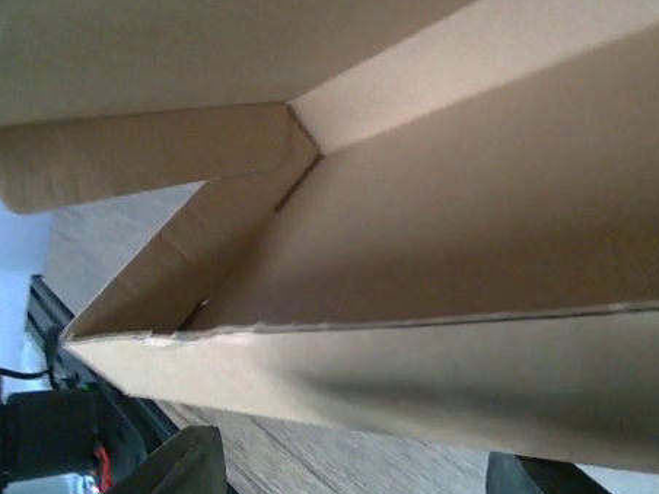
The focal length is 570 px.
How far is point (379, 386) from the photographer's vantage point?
0.087 metres

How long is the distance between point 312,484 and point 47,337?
0.410 metres

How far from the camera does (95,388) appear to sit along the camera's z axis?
44.1 cm

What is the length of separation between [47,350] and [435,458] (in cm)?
46.5

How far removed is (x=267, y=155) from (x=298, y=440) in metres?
0.133

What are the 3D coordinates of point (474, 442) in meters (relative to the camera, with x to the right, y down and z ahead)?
(0.022, 0.029, 0.084)

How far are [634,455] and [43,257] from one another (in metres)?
0.729

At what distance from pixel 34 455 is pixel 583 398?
41.8cm

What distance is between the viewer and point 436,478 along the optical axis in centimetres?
19.8

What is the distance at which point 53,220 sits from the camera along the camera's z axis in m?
0.630

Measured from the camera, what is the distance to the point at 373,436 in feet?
0.735

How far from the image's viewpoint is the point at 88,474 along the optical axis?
42.7 centimetres

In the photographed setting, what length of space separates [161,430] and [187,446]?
0.313 metres

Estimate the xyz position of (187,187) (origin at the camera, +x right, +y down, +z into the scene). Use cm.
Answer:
(-9.2, -3.8, 37.1)

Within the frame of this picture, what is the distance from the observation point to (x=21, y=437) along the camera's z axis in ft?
1.267

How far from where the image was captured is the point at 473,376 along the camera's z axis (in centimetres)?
7.3

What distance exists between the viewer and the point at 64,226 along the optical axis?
590 millimetres

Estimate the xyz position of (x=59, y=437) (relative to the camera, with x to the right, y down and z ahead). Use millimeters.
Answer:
(-190, 135, 402)
